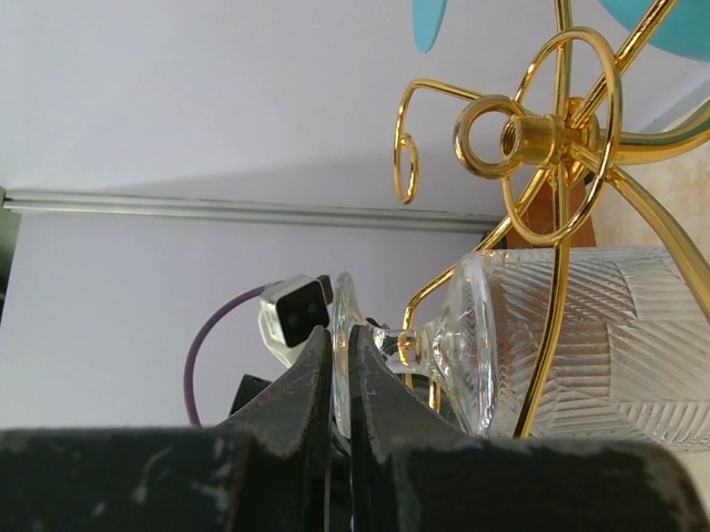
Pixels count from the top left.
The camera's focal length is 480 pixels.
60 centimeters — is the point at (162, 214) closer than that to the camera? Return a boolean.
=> False
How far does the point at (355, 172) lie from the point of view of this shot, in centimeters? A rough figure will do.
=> Approx. 76 centimeters
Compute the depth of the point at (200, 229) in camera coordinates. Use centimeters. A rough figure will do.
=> Approx. 89 centimeters
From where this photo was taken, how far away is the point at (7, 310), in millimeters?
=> Approx. 824 millimeters
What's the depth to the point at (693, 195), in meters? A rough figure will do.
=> Approx. 0.49 meters
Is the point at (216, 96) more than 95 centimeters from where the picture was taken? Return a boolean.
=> False
